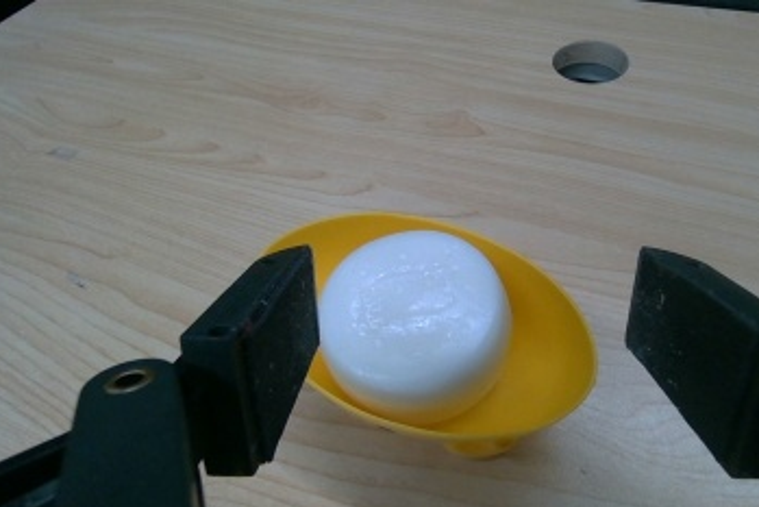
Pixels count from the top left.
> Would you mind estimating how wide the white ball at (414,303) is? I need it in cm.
About 6.1cm across.
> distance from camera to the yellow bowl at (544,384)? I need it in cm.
It's about 15.6cm away.
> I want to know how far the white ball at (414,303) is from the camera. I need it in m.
Its depth is about 0.155m.
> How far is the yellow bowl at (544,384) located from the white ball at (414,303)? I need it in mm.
Around 51mm, point to point.
